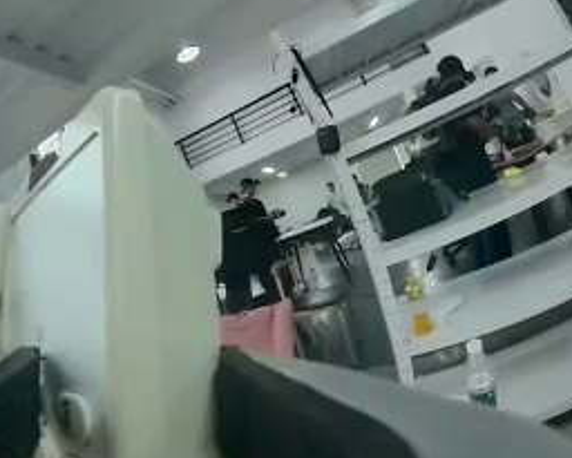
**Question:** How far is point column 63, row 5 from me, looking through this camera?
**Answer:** 55.5 inches

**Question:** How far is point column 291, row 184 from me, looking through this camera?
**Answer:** 304.0 inches

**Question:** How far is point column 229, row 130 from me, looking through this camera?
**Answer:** 304.3 inches

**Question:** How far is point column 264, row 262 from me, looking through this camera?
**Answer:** 100.7 inches

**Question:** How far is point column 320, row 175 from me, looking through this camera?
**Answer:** 300.4 inches

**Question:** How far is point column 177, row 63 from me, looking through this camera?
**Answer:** 265.6 inches

